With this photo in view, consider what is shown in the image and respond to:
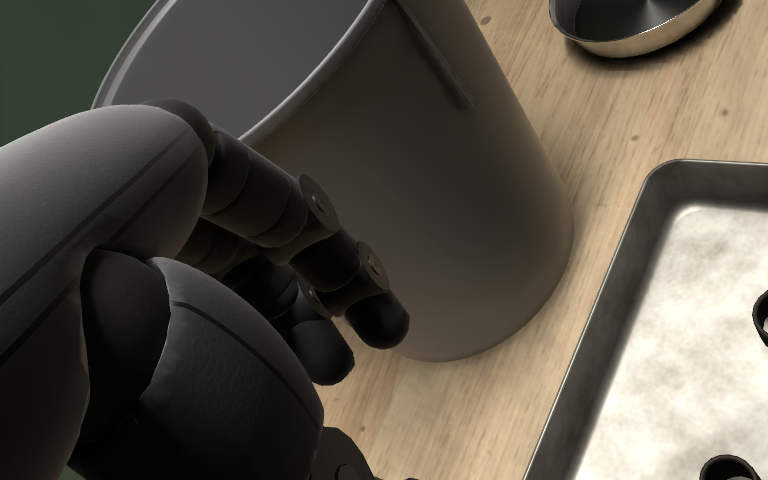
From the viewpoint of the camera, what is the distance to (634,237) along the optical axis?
436 millimetres

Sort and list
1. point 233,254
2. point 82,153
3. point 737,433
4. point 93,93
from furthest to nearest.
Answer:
point 93,93
point 737,433
point 233,254
point 82,153

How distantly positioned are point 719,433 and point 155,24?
1.443 feet

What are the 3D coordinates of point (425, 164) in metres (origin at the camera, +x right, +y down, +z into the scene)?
(0.022, -0.040, 0.364)

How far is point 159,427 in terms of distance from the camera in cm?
8.3

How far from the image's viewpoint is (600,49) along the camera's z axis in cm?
55.8

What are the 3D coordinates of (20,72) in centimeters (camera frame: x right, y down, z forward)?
(-26.7, -12.3, 50.5)

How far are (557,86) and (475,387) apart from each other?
27.8cm

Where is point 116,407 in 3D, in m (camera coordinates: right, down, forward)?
(-0.032, 0.020, 0.082)

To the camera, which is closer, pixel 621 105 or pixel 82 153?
pixel 82 153

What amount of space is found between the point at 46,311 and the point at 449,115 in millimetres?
310

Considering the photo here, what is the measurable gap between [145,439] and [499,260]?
37.0 centimetres

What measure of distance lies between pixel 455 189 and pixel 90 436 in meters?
0.317

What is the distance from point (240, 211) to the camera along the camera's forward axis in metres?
0.149

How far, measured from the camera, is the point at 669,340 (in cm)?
42.6

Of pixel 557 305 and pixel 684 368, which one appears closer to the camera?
pixel 684 368

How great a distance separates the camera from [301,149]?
1.060 feet

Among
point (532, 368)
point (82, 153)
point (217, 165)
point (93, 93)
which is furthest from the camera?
point (93, 93)

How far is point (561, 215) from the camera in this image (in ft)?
1.598

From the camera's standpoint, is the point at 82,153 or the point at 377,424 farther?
the point at 377,424

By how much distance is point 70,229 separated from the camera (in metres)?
0.082

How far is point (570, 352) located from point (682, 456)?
0.098 m

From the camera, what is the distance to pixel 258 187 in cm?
14.9
